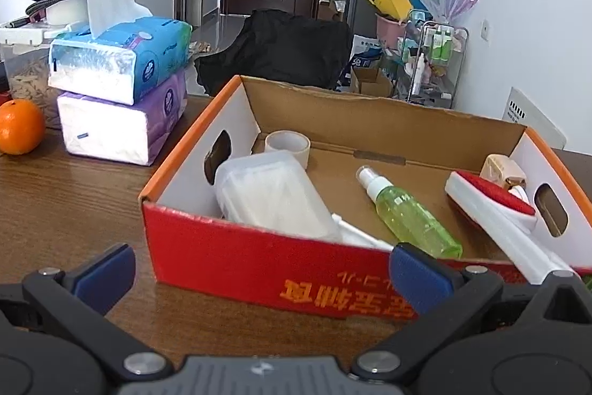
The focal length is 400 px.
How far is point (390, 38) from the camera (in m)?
2.384
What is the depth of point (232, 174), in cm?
27.4
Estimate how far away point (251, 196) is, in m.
0.268
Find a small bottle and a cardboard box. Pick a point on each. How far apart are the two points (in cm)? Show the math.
Small bottle: pixel (403, 215), depth: about 29.0 cm
Cardboard box: pixel (371, 81), depth: about 217.8 cm
Difference across the image: about 65.2 cm
Depth difference = 217.8 - 29.0 = 188.8 cm
Straight-line distance = sqrt(difference across the image^2 + depth difference^2) = sqrt(65.2^2 + 188.8^2) = 199.7 cm
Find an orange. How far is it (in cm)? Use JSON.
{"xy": [17, 127], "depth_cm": 34.9}
